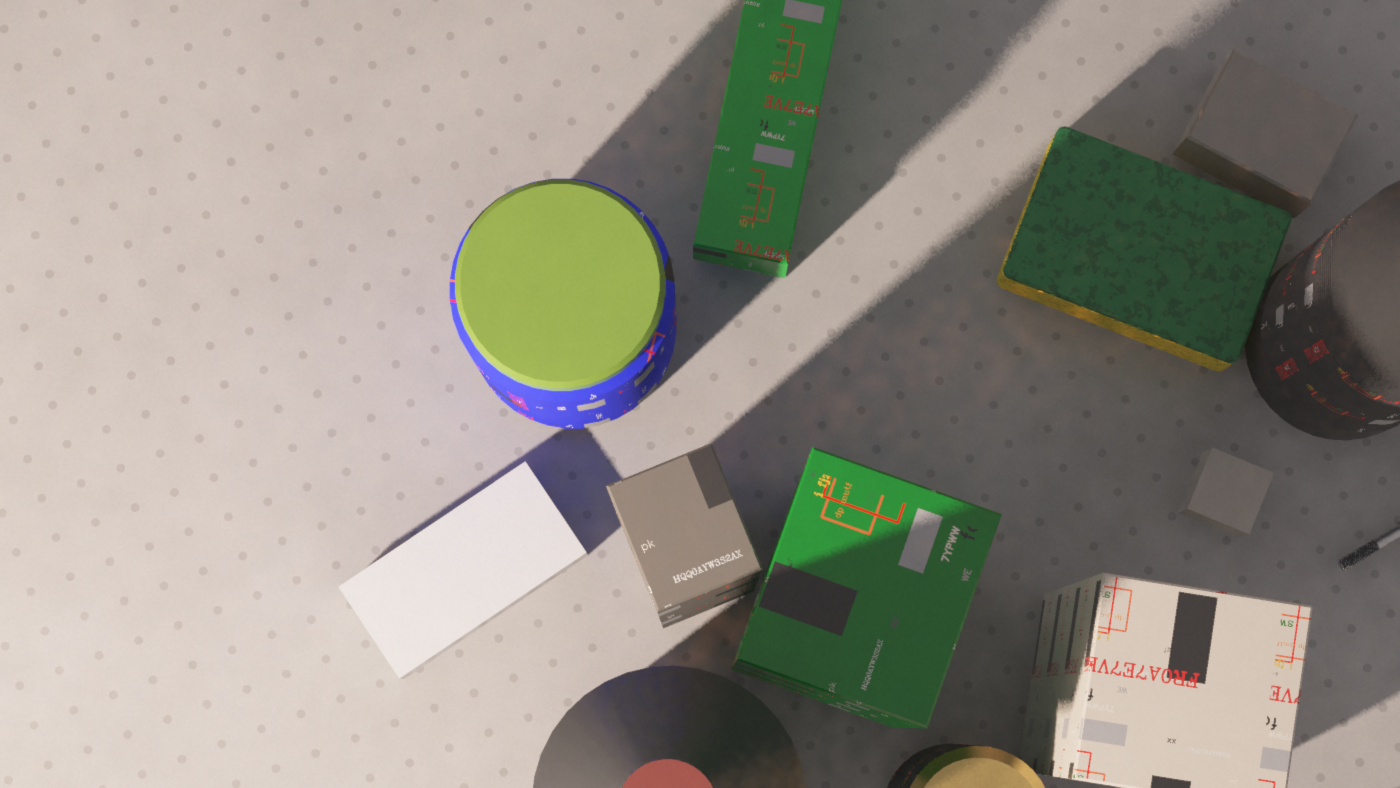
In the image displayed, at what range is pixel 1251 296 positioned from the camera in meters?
1.303

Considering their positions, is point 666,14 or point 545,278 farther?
point 666,14

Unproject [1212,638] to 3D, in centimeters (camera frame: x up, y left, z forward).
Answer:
(-8.1, -16.9, 113.1)

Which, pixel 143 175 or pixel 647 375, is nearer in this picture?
pixel 647 375

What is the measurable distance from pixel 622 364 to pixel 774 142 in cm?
14.5

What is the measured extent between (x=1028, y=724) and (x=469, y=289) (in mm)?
283

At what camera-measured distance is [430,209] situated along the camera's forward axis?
1.343 metres

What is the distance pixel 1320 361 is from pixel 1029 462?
160 millimetres

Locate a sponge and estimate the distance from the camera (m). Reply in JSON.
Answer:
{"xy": [1144, 249], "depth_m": 1.305}

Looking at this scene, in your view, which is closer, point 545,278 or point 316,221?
point 545,278

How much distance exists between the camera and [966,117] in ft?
4.418

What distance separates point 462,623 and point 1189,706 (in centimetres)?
30.8

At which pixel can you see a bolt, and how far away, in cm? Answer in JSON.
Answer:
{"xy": [1370, 547], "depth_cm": 132.5}

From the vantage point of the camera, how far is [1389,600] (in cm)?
132.9

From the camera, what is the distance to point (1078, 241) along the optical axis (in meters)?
1.305

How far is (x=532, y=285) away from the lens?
120.2cm

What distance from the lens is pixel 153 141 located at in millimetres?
1345

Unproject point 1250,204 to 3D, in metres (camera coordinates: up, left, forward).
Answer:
(0.072, -0.210, 1.306)

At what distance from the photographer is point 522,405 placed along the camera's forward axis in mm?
1270
